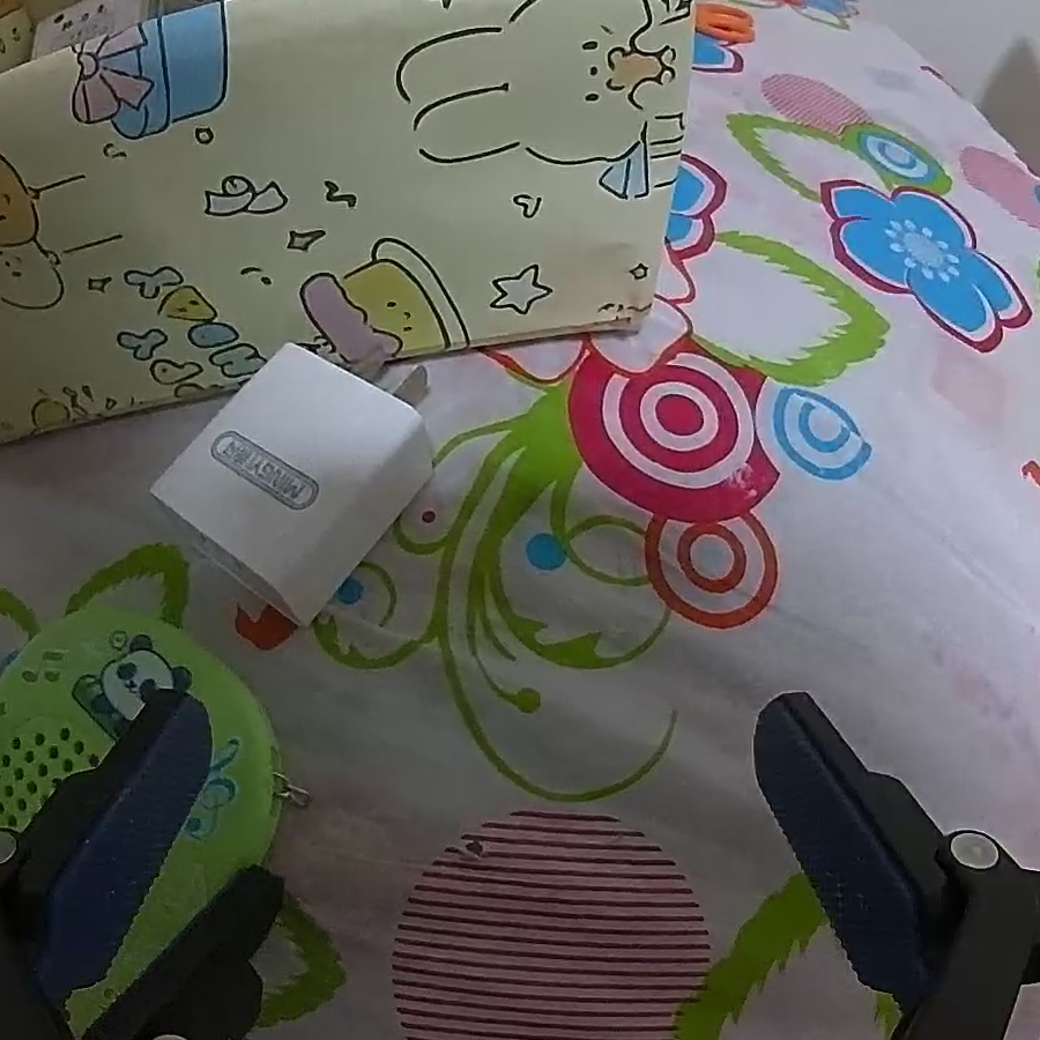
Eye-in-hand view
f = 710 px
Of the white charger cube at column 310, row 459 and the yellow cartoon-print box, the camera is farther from the white charger cube.
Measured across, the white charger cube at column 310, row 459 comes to 4 centimetres.
